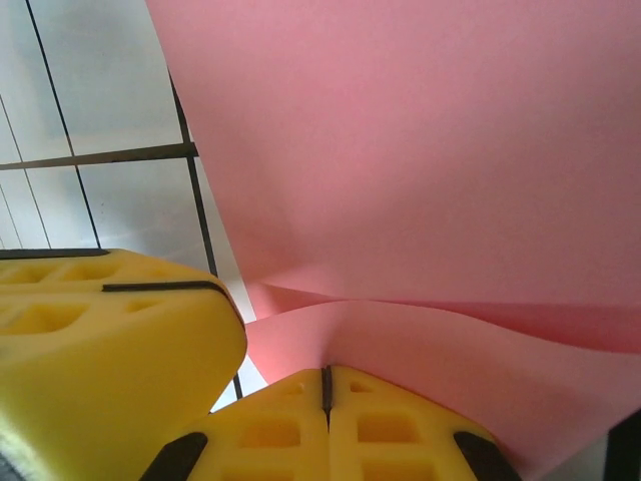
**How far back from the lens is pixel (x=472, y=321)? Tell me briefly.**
The z-distance from the camera to pixel (x=472, y=321) is 64 millimetres.

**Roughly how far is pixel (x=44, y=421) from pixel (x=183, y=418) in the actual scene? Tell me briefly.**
Pixel (x=44, y=421) and pixel (x=183, y=418) sit about 21 millimetres from each other.

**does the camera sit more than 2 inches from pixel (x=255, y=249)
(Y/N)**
Y

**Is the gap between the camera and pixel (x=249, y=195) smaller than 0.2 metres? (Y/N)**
Y

